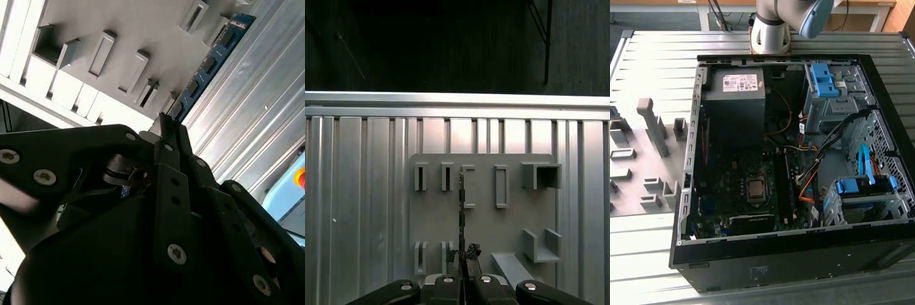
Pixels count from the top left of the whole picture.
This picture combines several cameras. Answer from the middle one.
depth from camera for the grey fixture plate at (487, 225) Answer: 35.4 cm.
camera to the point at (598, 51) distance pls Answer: 124.7 cm.
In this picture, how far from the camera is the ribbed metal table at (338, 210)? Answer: 34.2 cm.
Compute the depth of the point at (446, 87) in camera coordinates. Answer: 116.7 cm.
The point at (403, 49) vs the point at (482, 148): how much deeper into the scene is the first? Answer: 80.3 cm.
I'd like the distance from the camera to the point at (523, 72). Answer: 120.0 cm.
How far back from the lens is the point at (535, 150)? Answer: 37.1 cm.
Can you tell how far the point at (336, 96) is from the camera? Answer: 34.6 cm.
